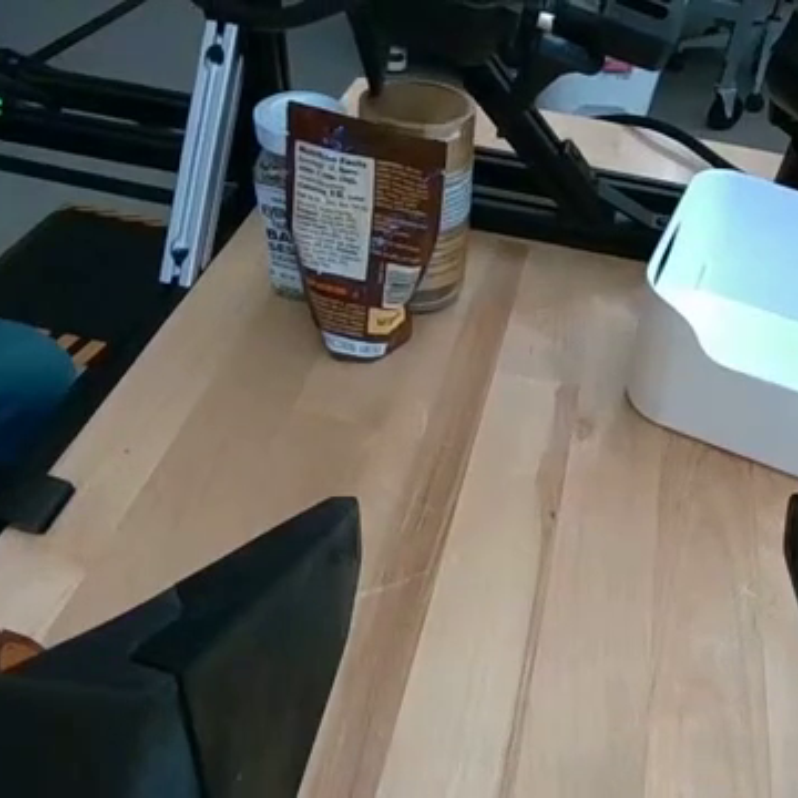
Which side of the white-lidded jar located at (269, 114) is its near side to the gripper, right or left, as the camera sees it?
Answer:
Right
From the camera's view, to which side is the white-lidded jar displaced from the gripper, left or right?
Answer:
Left
